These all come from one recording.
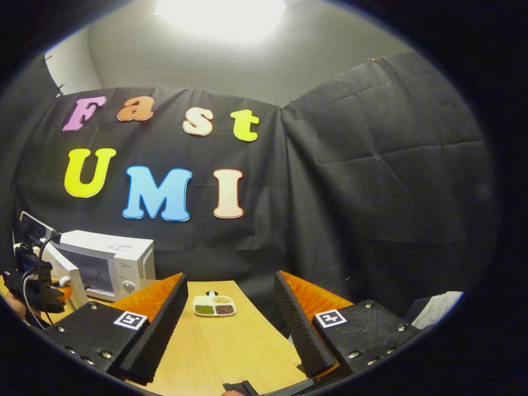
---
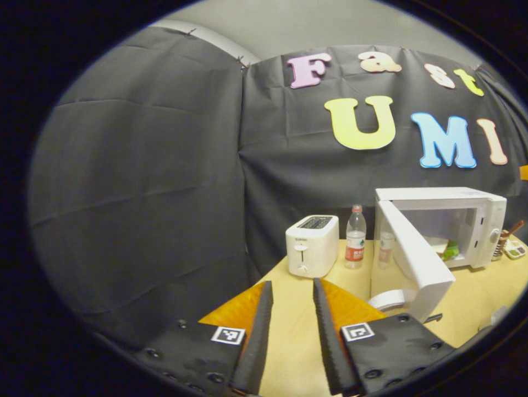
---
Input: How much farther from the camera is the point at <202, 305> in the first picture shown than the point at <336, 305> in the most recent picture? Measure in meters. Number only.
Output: 0.401
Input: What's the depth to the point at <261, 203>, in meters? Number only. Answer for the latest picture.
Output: 0.951
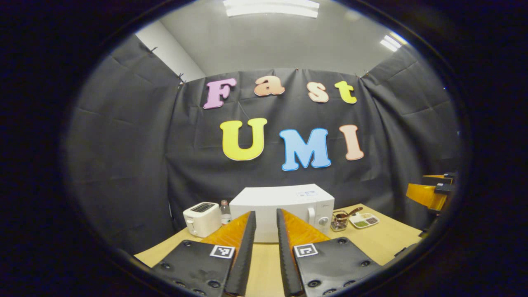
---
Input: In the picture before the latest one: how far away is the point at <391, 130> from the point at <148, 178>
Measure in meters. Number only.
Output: 1.047
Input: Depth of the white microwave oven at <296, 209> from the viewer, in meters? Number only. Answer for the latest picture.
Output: 0.460
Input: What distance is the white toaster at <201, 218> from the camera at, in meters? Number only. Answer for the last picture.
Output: 0.518
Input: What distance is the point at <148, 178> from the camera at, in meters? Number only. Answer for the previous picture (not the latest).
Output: 0.559
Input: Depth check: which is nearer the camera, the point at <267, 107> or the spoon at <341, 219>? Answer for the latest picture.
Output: spoon at <341, 219>
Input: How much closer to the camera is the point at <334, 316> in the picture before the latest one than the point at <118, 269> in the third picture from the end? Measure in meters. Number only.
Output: 0.266
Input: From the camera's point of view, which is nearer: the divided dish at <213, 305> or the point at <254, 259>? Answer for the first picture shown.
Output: divided dish at <213, 305>
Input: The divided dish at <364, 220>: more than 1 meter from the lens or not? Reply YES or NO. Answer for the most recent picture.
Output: NO
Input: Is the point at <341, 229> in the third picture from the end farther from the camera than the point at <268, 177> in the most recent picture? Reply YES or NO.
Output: NO
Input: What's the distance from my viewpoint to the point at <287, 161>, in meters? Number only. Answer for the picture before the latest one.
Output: 0.845
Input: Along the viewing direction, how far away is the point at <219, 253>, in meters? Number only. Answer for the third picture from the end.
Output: 0.862
